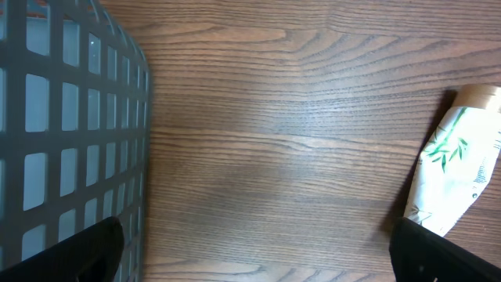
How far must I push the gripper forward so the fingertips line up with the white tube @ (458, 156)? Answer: 6.4 in
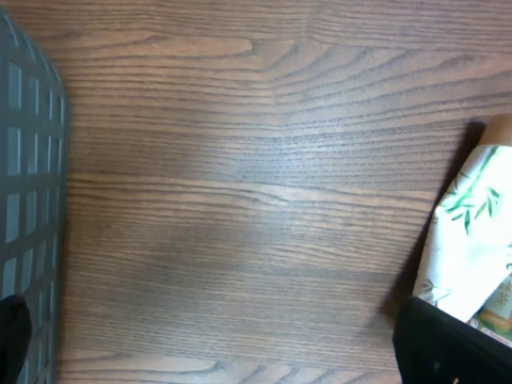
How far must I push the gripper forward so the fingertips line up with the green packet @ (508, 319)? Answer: 5.1 in
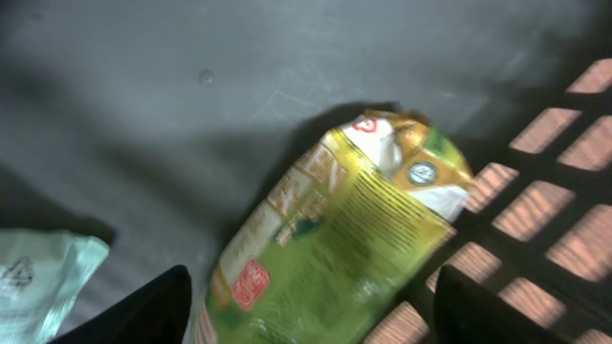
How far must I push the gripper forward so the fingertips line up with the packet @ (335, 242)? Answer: 0.9 in
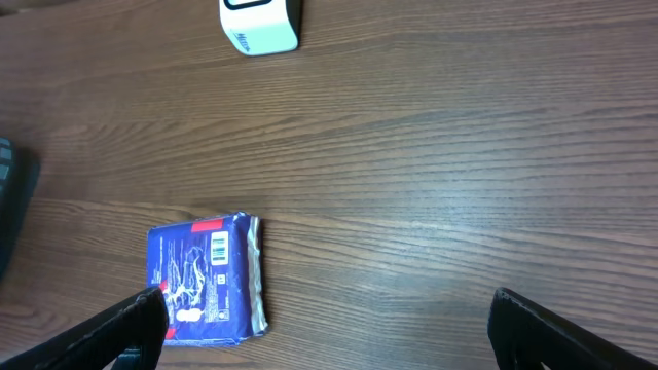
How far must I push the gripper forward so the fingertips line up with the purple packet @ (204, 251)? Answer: 8.3 in
